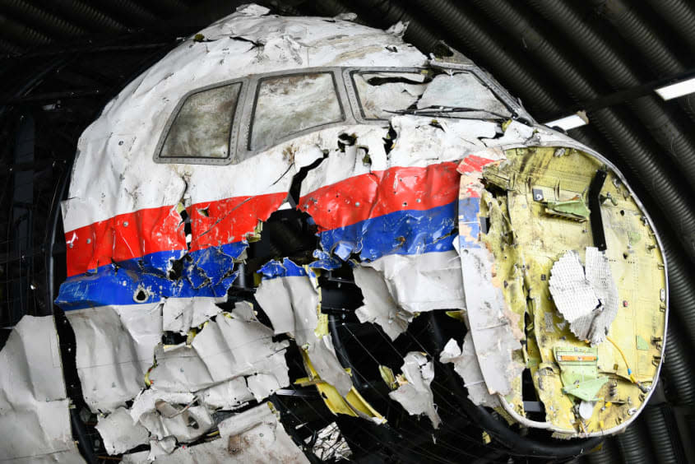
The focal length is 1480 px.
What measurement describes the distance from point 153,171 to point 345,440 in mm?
2541

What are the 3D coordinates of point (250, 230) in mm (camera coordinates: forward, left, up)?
(10148, 668, 8)

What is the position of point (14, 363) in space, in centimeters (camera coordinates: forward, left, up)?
(1134, 256, -101)

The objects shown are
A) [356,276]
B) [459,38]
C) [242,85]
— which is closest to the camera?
[356,276]

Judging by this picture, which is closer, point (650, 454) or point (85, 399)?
point (85, 399)

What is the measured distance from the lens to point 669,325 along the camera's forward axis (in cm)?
2025

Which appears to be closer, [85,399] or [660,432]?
[85,399]

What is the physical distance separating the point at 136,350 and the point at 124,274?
651mm

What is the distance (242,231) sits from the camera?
1018 cm

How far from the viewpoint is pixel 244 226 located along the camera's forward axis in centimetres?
1020

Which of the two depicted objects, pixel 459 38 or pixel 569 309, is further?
pixel 459 38

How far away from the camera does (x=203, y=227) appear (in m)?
10.5

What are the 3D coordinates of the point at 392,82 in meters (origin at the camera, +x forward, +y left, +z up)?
(12.06, -0.37, 1.22)

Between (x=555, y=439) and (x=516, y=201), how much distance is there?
1.71 meters

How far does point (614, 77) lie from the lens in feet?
59.3

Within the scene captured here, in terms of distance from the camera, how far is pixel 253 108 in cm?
1147

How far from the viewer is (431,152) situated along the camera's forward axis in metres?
10.2

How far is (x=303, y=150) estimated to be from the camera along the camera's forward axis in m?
10.5

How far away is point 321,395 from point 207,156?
2.18 meters

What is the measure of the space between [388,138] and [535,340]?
5.83ft

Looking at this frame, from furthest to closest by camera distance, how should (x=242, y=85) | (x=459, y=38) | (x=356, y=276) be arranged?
(x=459, y=38) → (x=242, y=85) → (x=356, y=276)

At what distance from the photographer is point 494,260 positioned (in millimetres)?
9398

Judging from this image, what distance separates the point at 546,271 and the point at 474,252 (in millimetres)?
1181
